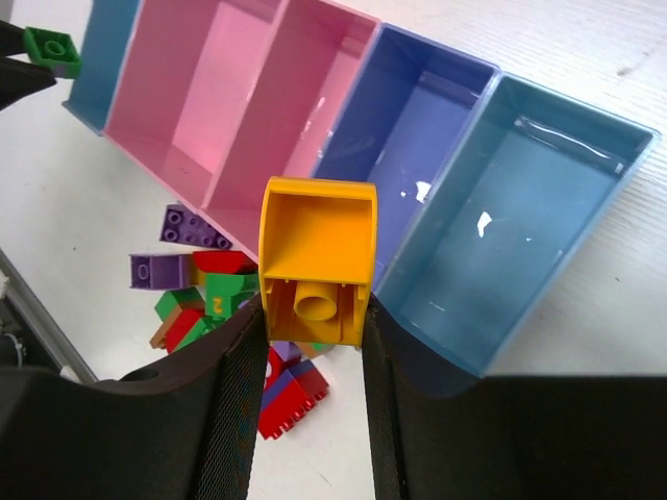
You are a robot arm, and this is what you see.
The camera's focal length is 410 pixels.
> Would the test x > width / 2 evaluate to true for the end light blue bin @ (543, 161)?
A: no
B: yes
B
> If the end light blue bin @ (543, 161) slid sideways at a constant speed, which way, left or right, would get it out of the photo later?
A: right
B: left
B
